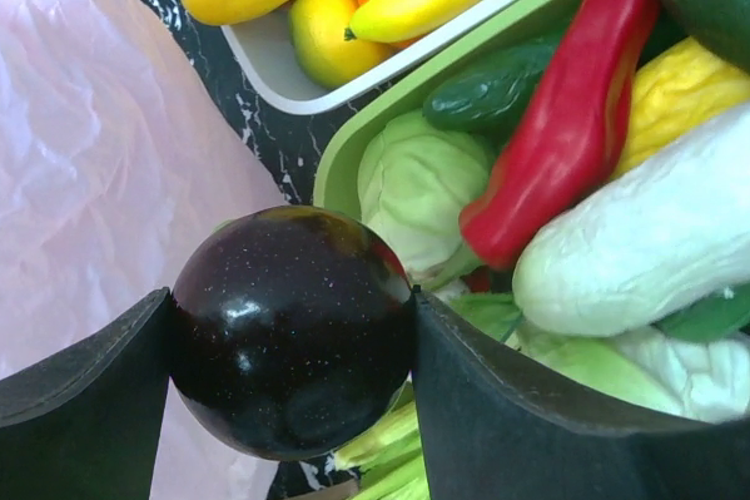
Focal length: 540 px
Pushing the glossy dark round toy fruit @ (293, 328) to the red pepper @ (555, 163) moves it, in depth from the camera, farther
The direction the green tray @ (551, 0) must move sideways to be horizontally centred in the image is left.
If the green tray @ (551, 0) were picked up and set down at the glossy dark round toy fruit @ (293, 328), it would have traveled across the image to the left.
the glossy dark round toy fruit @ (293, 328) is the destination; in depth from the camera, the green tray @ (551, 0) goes closer
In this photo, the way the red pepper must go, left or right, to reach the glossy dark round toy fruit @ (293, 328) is left.
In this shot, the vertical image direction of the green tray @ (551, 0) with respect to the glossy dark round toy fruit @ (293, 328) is up.
